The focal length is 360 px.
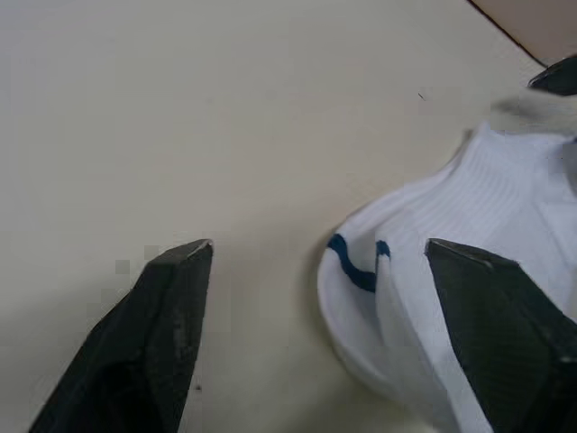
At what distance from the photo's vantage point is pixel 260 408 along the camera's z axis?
97 mm

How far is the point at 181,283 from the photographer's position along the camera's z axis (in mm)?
75

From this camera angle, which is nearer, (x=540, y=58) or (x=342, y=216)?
(x=342, y=216)

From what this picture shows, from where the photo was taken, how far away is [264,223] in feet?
0.44

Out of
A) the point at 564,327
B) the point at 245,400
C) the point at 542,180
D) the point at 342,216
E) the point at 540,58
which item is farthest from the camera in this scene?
the point at 540,58

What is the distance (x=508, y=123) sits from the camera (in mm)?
278

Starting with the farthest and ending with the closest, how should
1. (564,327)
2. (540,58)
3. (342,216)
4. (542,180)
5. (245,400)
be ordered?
(540,58), (542,180), (342,216), (245,400), (564,327)

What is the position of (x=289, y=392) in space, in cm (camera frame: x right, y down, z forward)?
(0.1, 5.2, 10.4)

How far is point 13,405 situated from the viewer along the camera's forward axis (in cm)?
7.8

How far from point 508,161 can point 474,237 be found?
3.31 inches

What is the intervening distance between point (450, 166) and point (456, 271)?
0.14 m

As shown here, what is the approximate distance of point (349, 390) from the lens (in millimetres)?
111

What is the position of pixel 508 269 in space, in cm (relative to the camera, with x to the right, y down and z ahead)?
(4.7, 1.1, 7.5)

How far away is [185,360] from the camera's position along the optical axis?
75 mm

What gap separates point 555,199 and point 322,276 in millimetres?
194

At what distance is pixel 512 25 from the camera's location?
362 mm

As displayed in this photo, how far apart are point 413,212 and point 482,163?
84 mm

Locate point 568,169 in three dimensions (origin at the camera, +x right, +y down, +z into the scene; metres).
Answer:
(0.202, -0.034, 0.251)

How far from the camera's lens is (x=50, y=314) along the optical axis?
0.298 feet

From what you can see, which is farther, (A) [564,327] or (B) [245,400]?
(B) [245,400]

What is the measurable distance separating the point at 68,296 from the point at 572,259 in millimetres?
252

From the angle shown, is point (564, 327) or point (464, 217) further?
point (464, 217)

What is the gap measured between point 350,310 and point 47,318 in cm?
9.2
